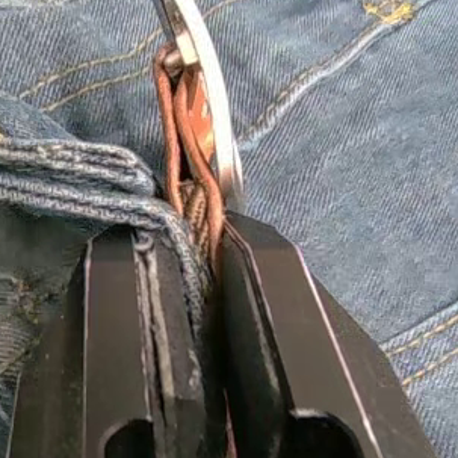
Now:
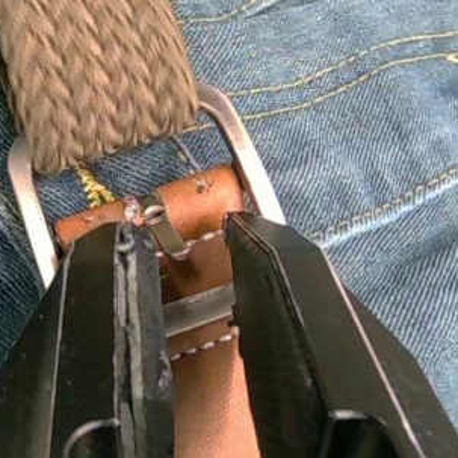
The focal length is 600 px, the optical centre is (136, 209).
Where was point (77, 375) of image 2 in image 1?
on the gripper
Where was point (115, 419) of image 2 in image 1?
on the gripper
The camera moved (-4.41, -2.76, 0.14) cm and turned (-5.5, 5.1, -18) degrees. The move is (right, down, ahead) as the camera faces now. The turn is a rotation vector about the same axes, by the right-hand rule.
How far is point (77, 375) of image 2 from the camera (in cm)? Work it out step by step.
In image 1: it moves with the camera, so can't triangulate
Depth by eye ≈ 6.3 cm
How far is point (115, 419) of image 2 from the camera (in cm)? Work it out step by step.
In image 1: it moves with the camera, so can't triangulate
Depth by eye ≈ 5.9 cm
